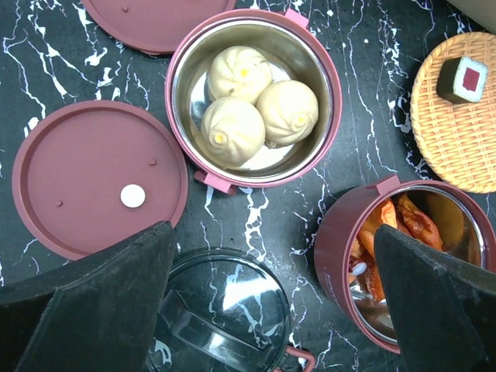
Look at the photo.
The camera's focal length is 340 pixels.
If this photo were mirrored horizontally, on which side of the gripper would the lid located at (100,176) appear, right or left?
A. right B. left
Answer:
A.
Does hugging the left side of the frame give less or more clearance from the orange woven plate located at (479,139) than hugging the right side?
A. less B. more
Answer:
B.
